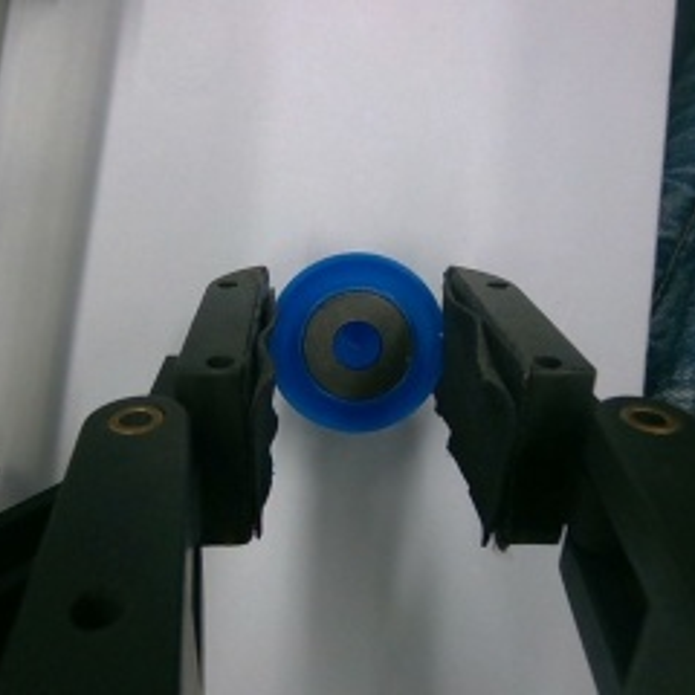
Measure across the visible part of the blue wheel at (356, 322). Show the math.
Actual size ~ 2.7 cm
Edges: (356, 253), (356, 430)
Apparent size = 430 - 253 = 177 px
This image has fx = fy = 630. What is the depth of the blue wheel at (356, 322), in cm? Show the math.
Depth = focal length * actual size / apparent size = 630 * 2.7 / 177 = 9.6 cm
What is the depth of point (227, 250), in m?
0.12
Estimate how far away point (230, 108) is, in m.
0.12
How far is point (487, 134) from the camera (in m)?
0.13
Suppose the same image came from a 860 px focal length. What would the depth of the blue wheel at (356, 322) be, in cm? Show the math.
Depth = focal length * actual size / apparent size = 860 * 2.7 / 177 = 13.1 cm
